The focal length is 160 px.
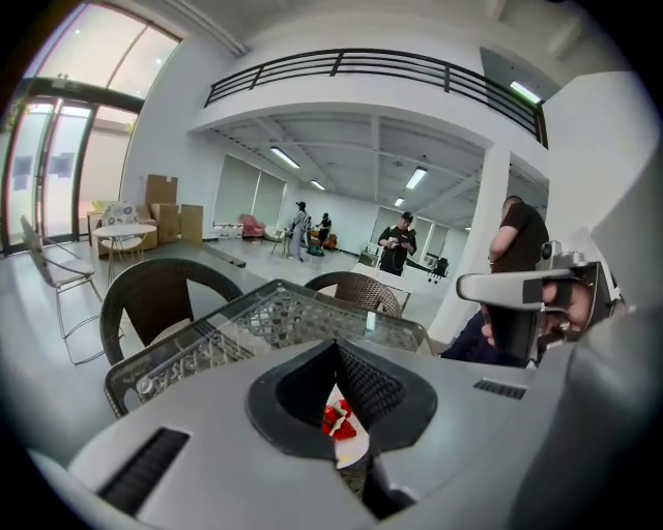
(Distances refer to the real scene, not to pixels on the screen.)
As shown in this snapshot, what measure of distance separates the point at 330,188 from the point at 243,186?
8.462 ft

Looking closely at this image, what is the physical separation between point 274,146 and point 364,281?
328.2 centimetres

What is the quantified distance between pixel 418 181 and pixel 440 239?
236.7 centimetres

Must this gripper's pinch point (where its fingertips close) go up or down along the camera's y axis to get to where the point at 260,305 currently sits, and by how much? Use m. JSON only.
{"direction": "down", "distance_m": 0.070}

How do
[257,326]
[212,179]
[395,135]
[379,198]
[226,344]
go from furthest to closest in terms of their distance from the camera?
[379,198] > [212,179] > [395,135] > [257,326] > [226,344]

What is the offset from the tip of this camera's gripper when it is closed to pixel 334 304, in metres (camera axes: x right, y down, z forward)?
(-0.003, 0.090, 0.414)

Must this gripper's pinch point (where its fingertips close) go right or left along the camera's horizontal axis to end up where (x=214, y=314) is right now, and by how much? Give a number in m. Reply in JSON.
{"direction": "left", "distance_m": 0.296}

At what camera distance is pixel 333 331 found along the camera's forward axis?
400 mm

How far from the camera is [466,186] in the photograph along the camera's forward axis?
2224 mm

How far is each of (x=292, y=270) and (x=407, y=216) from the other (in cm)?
224.4

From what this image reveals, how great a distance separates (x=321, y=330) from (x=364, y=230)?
441.3 cm

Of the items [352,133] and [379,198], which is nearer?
[352,133]

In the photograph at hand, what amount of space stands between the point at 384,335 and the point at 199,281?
729mm

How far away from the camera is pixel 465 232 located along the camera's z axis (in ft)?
12.670

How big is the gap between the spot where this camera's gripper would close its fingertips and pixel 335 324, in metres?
0.343

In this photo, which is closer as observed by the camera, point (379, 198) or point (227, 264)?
point (227, 264)

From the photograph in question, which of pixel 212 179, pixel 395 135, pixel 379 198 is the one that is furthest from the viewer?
pixel 379 198

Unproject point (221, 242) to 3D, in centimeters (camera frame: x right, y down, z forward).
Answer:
(-274.1, -50.1, 336.6)

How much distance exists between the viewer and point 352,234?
460.6 cm

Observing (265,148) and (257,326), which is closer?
(257,326)

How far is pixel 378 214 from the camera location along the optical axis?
14.576 feet

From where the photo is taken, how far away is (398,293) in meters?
1.502

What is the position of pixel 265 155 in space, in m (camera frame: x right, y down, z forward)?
(-1.874, -3.020, 3.692)

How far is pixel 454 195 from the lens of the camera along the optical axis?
274.6 centimetres

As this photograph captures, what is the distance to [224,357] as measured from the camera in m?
0.236

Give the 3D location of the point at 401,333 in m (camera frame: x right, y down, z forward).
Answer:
(0.218, 0.224, 0.446)

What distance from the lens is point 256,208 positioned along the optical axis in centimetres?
448.5
